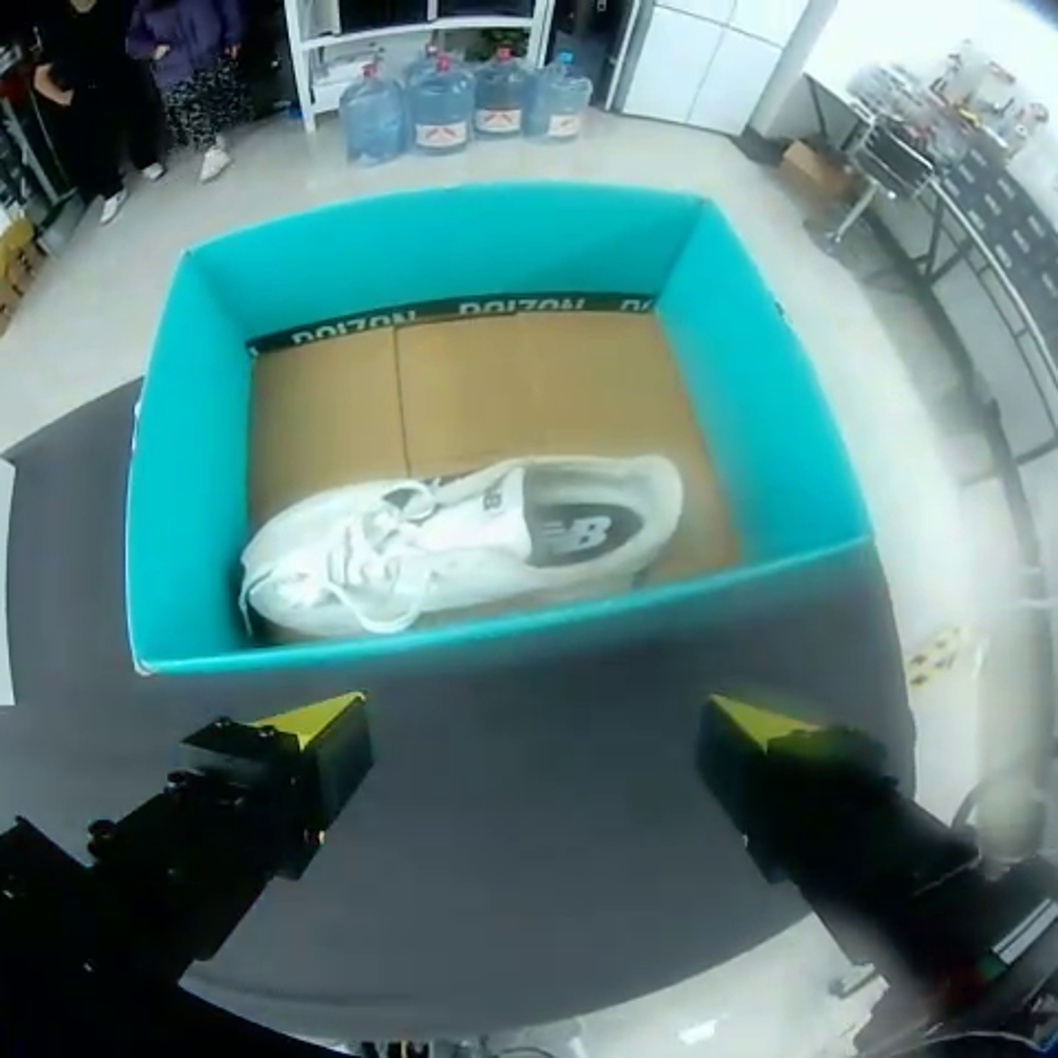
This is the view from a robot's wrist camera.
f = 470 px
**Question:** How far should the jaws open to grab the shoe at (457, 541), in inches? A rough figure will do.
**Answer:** Best guess: 3 in.

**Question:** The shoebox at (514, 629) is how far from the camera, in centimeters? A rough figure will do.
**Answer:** About 19 cm.

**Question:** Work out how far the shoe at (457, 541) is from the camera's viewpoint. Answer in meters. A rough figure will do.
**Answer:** The shoe at (457, 541) sits about 0.24 m away.

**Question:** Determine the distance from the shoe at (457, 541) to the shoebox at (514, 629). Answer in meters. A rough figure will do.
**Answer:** roughly 0.07 m

